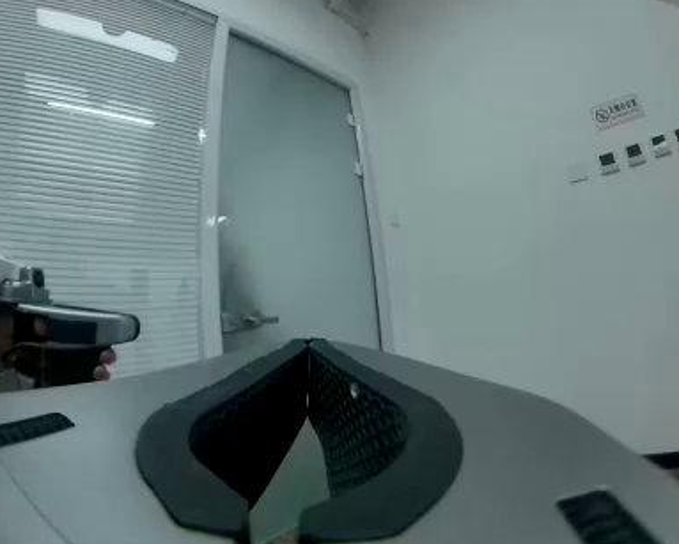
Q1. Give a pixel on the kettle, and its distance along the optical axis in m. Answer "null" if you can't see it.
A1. null

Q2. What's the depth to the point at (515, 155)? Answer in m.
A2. 1.10

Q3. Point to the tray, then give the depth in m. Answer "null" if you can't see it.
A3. null

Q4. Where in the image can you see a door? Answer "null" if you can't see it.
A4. (284, 204)

